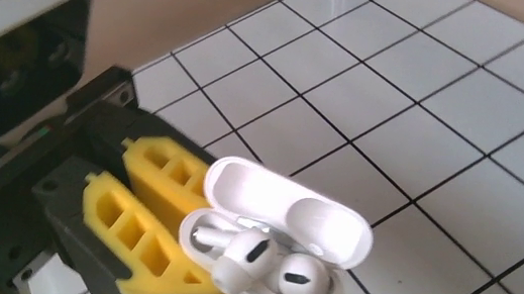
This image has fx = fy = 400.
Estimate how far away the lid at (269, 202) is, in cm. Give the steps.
Physical size ≈ 6.0 cm
Endpoints: (208, 172), (368, 251)
Size in pixels = √((368 − 208)² + (251 − 172)²) = 178 px
Distance = focal length × physical size ÷ size in pixels = 400 × 6.0 ÷ 178 = 13.5 cm
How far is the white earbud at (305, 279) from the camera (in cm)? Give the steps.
Physical size ≈ 1.6 cm
Endpoints: (279, 267), (326, 290)
Size in pixels = √((326 − 279)² + (290 − 267)²) = 52 px
Distance = focal length × physical size ÷ size in pixels = 400 × 1.6 ÷ 52 = 12.3 cm
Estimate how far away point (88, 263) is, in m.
0.138
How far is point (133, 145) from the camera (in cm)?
15.4
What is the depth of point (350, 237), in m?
0.130
